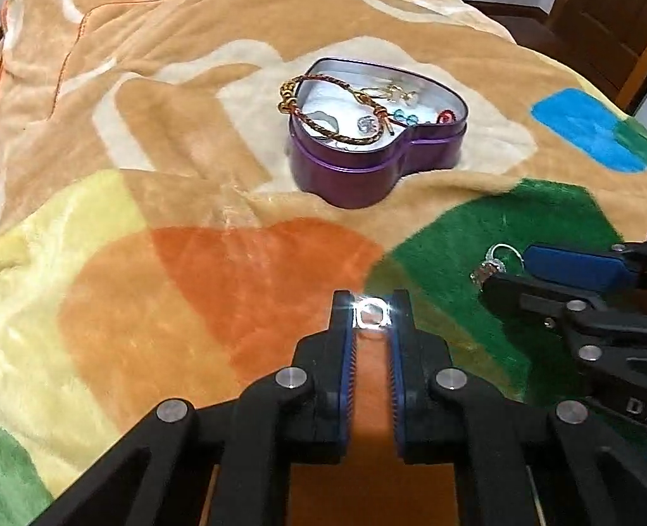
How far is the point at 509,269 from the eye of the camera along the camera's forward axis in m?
0.173

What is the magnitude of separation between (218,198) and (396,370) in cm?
11.9

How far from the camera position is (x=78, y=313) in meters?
0.111

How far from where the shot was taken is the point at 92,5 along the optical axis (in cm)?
36.2

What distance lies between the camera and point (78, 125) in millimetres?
213

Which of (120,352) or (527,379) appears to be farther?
(527,379)

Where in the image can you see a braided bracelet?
[309, 101]

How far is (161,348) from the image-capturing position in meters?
0.111

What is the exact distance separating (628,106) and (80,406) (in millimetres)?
1401

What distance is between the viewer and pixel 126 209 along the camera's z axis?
0.146 metres

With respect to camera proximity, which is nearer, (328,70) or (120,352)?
(120,352)

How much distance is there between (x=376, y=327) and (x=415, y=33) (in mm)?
284

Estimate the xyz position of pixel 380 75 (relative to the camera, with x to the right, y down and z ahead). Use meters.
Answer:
(0.034, -0.118, 0.223)

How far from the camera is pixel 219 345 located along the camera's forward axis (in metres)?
0.117

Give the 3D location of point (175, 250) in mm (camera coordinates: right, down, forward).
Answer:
(-57, -3, 143)

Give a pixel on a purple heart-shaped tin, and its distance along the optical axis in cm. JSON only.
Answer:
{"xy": [373, 170], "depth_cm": 17.6}

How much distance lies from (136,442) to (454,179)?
184 millimetres

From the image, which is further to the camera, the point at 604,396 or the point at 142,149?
the point at 142,149

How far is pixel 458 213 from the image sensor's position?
19.1 centimetres

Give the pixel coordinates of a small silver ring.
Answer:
(371, 315)
